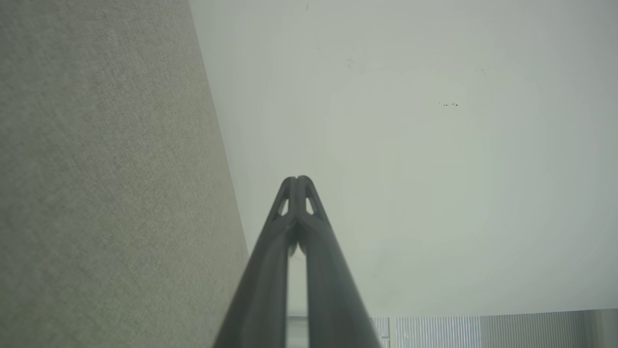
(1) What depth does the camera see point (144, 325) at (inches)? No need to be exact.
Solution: 8 in
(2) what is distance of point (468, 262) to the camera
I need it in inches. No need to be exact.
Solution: 34 in
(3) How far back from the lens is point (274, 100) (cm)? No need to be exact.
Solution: 57 cm
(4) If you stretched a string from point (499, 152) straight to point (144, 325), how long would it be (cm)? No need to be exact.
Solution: 85 cm
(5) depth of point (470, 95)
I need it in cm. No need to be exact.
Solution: 57 cm
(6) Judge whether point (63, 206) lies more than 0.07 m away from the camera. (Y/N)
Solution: Y
